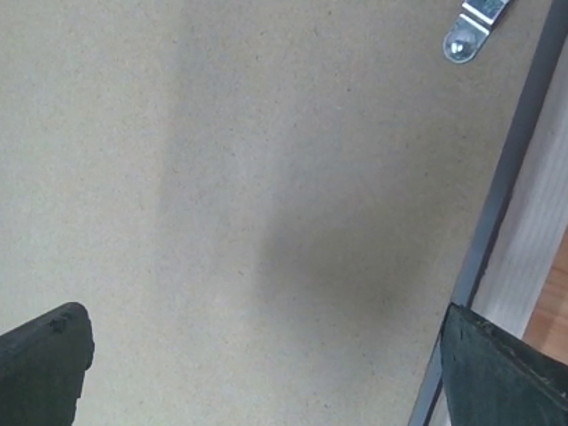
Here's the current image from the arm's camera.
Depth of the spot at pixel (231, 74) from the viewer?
18 cm
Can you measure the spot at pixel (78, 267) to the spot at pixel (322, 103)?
12 cm
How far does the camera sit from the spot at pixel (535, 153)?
15 cm
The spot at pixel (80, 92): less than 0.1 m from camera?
No
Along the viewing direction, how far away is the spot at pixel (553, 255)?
16 cm
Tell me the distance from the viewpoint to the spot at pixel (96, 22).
20 cm
